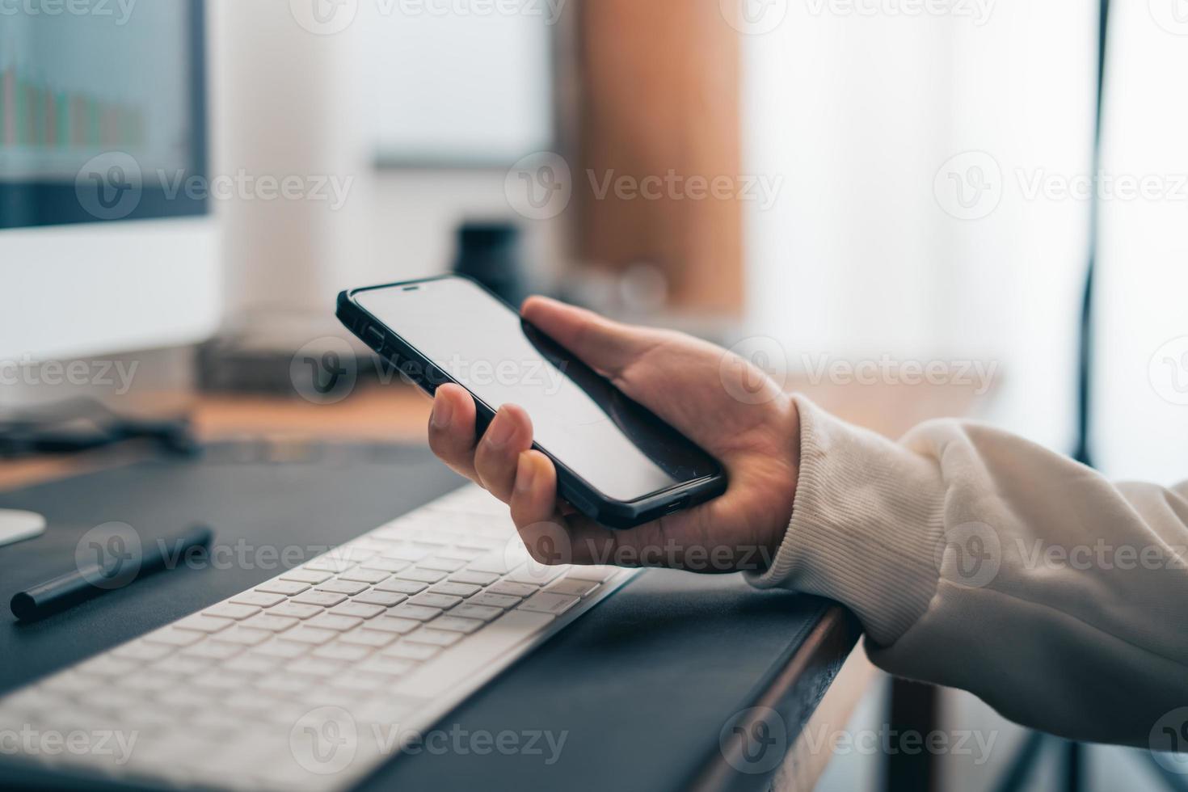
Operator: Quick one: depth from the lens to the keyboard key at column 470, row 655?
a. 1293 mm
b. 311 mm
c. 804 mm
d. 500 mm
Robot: d. 500 mm
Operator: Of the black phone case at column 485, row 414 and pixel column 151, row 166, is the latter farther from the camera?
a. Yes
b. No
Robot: a. Yes
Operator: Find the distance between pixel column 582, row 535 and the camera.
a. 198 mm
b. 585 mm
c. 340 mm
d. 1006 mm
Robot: b. 585 mm
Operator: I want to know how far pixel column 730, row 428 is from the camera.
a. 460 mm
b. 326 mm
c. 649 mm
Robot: c. 649 mm
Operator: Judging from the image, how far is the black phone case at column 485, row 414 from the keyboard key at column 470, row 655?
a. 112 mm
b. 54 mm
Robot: a. 112 mm
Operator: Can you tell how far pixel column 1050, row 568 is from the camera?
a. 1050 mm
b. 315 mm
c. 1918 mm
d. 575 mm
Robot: d. 575 mm
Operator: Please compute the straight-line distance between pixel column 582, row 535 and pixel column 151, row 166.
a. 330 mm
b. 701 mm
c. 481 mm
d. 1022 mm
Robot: a. 330 mm
